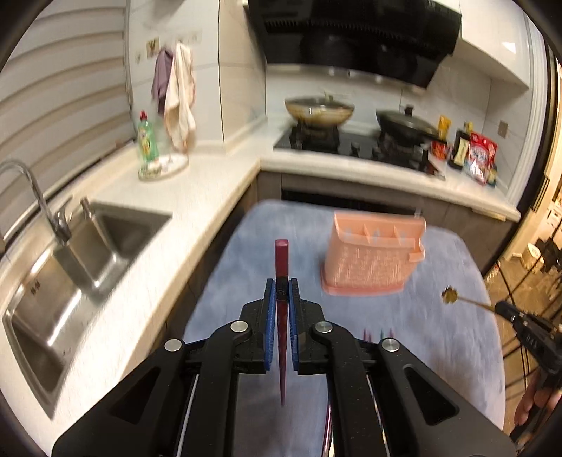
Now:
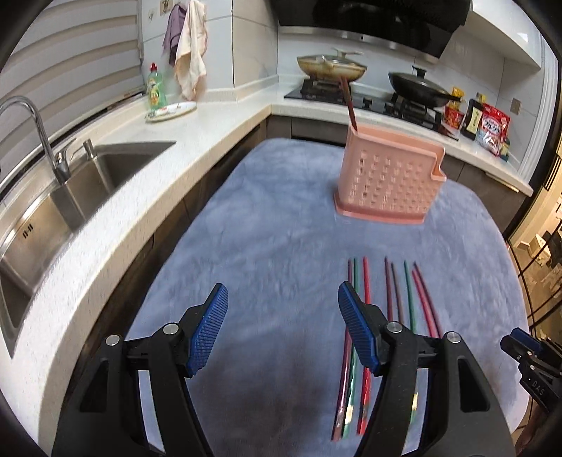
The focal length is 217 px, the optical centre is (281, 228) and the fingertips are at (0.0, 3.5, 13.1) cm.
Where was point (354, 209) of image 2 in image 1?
[339, 286]
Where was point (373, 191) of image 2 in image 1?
[356, 274]
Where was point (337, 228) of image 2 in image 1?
[323, 306]
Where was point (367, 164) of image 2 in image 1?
[350, 257]
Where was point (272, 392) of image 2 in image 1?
[274, 439]
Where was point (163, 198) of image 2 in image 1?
[170, 288]
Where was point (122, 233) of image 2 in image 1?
[141, 325]
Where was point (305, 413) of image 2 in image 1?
[300, 451]
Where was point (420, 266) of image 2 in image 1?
[396, 332]
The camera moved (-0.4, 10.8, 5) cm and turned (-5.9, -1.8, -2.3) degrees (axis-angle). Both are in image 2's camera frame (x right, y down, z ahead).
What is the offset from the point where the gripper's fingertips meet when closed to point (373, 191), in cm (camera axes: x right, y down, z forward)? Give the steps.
Match in image 1: (356, 274)
Lens distortion: too large to triangulate
Estimated depth: about 31.6 cm
Right of the camera: about 14.5 cm
Down from the camera: about -5.7 cm
Offset = (right, down, depth) - fingertips = (14.5, -5.7, 31.6) - (0.0, 3.5, 13.1) = (14.5, -9.2, 18.5) cm
Would the fingertips close on that exact spot? no
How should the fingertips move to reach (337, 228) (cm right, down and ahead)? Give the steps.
Match in image 1: (323, 306)
Lens distortion: too large to triangulate
Estimated depth: about 33.5 cm
Right of the camera: about 8.8 cm
Down from the camera: about 0.1 cm
Offset = (right, down, depth) - fingertips = (8.8, 0.1, 33.5) - (0.0, 3.5, 13.1) = (8.8, -3.4, 20.4) cm
Would the fingertips close on that exact spot? no
